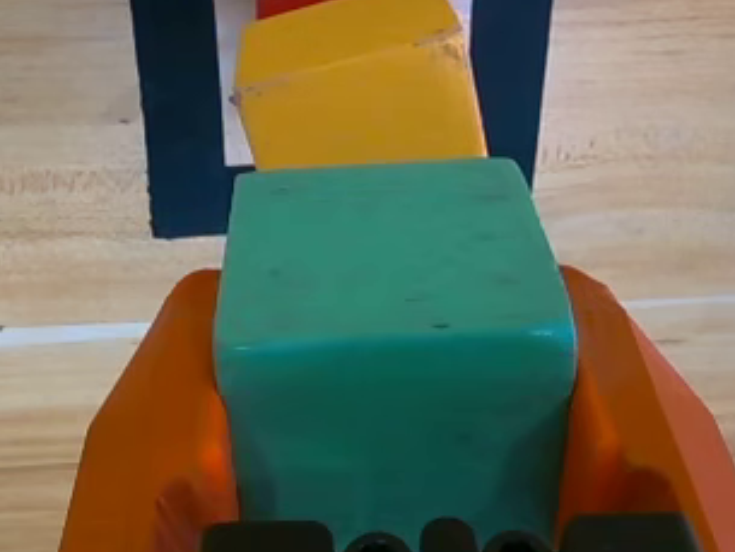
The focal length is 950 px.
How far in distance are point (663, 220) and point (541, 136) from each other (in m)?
0.05

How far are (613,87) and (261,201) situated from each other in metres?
0.15

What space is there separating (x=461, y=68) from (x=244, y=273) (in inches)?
2.43

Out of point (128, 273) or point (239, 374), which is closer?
point (239, 374)

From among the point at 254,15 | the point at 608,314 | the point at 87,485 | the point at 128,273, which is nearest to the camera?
the point at 87,485

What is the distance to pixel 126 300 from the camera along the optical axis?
262mm

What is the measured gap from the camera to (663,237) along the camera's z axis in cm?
26.9

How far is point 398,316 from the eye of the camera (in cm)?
10.5

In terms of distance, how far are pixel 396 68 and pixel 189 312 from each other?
2.20 inches

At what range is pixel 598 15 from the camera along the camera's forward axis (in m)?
0.23

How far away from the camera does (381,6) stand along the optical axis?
168 mm

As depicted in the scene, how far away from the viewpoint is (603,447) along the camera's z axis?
0.334ft

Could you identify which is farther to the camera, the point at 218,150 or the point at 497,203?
the point at 218,150

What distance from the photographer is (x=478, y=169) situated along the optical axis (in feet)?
0.42

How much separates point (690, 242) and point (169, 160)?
0.15 m

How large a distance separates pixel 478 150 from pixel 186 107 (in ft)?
0.33

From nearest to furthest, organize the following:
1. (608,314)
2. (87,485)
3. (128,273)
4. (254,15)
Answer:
(87,485) < (608,314) < (254,15) < (128,273)

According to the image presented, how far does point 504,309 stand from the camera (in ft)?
0.35

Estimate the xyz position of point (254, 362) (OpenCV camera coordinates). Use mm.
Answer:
(-12, 9, 104)

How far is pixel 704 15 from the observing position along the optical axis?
0.24m

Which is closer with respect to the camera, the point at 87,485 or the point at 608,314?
the point at 87,485

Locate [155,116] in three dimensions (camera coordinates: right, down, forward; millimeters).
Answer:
(-53, -40, 235)

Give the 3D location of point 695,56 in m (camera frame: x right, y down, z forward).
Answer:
(0.083, -0.056, 0.242)
